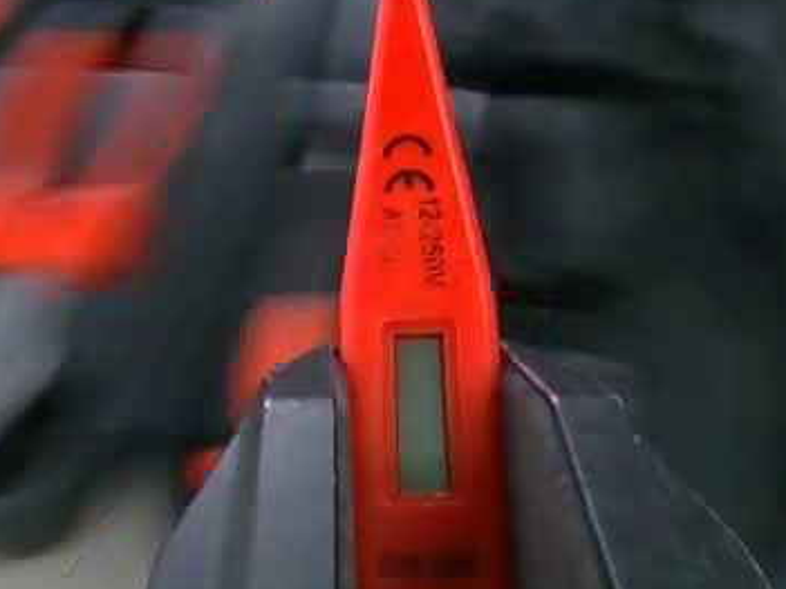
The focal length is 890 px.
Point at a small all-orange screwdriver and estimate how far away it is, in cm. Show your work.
Location: (417, 395)
Endpoints: (343, 360), (498, 356)
Apparent size = sqrt((498 - 343)^2 + (360 - 356)^2) = 155 px
Physical size: about 1.6 cm
Depth = focal length * physical size / apparent size = 890 * 1.6 / 155 = 9.2 cm
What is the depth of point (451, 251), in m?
0.094
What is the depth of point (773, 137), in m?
0.200
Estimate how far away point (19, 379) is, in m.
0.179
